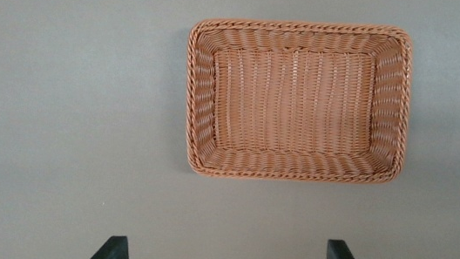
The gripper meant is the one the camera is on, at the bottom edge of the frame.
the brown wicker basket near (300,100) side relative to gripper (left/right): right
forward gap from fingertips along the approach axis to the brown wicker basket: 43 cm
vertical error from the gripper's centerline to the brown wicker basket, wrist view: 8 cm up
